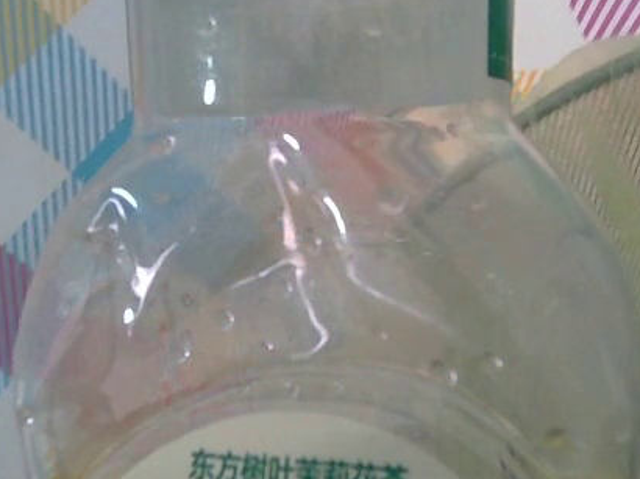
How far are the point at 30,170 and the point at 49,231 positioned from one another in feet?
0.182

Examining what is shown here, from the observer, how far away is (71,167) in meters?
0.542

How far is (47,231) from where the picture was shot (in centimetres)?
54.0

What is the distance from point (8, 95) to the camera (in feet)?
1.657

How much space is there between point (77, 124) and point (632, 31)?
443 mm

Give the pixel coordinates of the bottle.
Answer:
[322,319]

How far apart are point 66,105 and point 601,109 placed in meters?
0.435

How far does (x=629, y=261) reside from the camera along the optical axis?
1.010ft

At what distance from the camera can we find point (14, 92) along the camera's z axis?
50.7 cm

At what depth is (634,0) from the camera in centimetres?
39.8

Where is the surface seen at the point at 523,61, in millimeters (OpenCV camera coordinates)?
(170, -148, 516)

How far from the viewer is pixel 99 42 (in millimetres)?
534

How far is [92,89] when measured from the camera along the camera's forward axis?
53.9cm

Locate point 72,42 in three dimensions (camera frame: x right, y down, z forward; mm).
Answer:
(-211, -168, 523)
